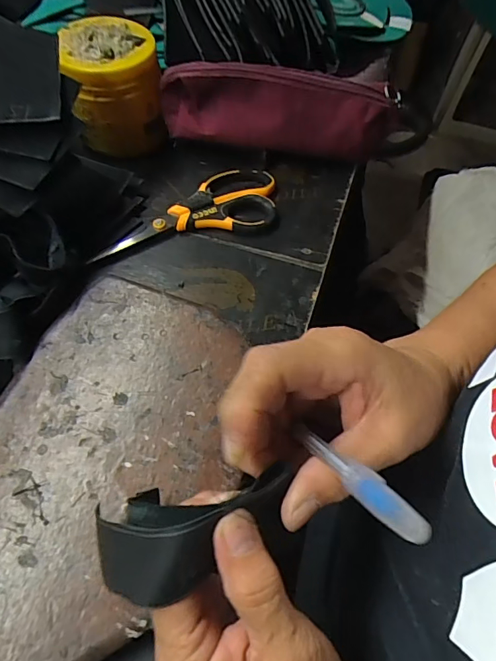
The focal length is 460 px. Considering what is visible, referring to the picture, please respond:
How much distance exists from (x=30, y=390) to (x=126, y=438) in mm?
78

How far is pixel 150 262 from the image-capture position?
40.3 centimetres

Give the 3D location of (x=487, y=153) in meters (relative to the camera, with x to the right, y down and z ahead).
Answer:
(0.862, -0.640, 1.641)

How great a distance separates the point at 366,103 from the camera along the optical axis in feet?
1.38

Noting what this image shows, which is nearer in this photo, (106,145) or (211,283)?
(211,283)

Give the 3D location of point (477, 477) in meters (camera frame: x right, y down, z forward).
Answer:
(0.101, 0.065, 0.201)

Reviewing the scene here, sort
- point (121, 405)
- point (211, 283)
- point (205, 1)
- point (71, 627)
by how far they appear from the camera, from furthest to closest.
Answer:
point (205, 1) → point (211, 283) → point (121, 405) → point (71, 627)

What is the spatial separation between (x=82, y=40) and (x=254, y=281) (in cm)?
27.8

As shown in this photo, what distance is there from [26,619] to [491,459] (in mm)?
246

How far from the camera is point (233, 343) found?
1.100 feet

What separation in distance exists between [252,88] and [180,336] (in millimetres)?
243

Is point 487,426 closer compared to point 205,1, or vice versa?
point 487,426

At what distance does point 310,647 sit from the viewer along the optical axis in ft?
0.58

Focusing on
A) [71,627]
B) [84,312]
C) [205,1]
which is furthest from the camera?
[205,1]

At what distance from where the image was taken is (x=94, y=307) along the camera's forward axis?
13.84 inches

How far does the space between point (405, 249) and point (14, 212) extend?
0.57 m

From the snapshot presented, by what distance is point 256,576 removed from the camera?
174mm

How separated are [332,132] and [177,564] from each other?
0.40 metres

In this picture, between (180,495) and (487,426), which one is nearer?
(487,426)

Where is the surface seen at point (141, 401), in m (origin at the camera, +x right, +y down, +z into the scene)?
(-0.072, 0.048, 0.309)

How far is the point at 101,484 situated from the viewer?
10.96 inches

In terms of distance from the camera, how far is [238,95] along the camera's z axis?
420 mm

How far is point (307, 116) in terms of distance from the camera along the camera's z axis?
428 millimetres
